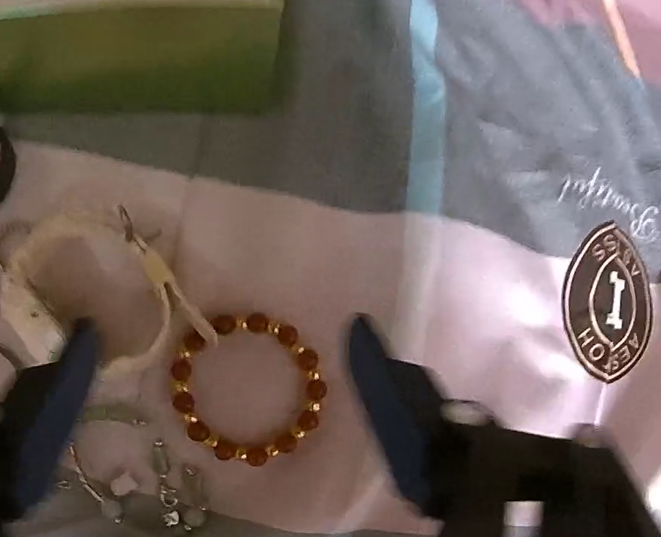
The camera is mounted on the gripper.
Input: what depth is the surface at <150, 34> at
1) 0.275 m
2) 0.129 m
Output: 2
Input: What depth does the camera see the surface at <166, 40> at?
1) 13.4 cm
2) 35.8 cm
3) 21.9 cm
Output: 1
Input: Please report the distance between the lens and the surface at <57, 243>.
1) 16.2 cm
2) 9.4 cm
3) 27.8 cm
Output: 1
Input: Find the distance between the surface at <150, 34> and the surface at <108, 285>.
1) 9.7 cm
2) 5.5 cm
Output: 1
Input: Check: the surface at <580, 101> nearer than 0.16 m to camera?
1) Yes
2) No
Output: 2
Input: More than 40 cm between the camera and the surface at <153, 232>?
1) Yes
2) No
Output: 2
